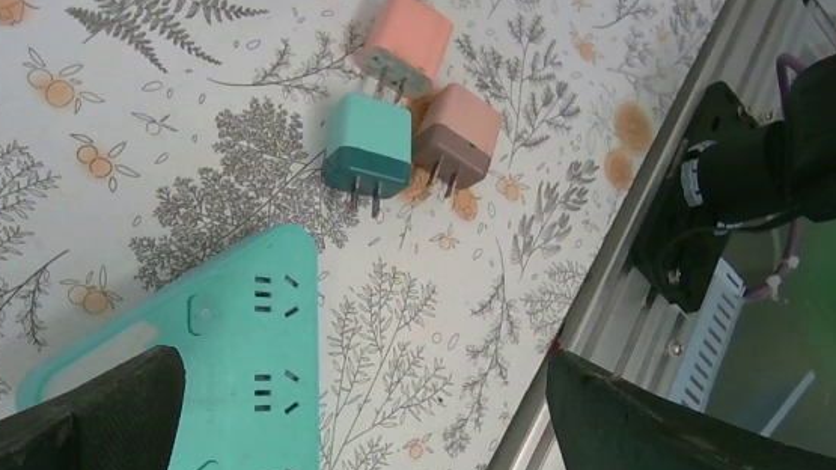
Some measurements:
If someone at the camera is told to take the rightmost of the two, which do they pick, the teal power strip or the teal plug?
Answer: the teal plug
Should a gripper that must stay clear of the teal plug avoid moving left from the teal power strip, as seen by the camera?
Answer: no
